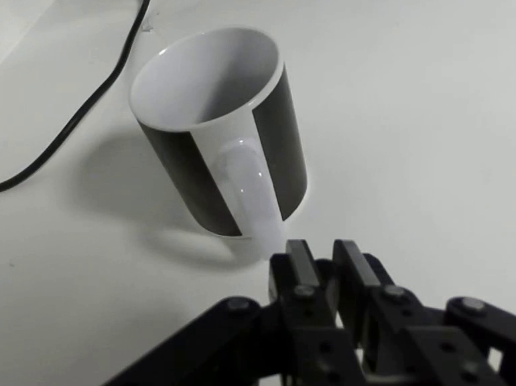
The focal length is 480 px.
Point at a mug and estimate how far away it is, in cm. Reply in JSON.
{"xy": [234, 156], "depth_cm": 23.8}
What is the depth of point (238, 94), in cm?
31.5
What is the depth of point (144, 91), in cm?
27.4
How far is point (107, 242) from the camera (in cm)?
34.2
